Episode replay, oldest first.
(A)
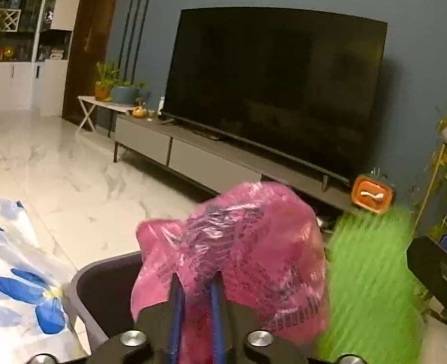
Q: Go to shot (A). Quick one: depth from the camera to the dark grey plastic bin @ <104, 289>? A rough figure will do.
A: 0.20 meters
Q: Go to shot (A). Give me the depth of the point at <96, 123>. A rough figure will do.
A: 2.98 meters
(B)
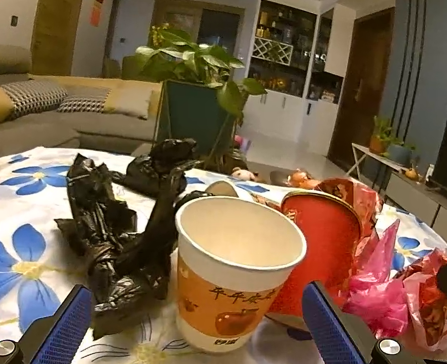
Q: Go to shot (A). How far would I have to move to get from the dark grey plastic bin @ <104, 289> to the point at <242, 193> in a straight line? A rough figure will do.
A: 0.15 meters
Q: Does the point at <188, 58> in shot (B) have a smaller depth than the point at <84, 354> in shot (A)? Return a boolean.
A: false
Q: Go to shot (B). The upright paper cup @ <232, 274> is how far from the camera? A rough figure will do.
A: 0.13 meters
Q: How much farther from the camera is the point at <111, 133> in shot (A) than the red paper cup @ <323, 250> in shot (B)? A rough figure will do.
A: 2.65 meters
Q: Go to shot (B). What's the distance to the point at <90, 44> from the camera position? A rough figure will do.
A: 3.33 meters
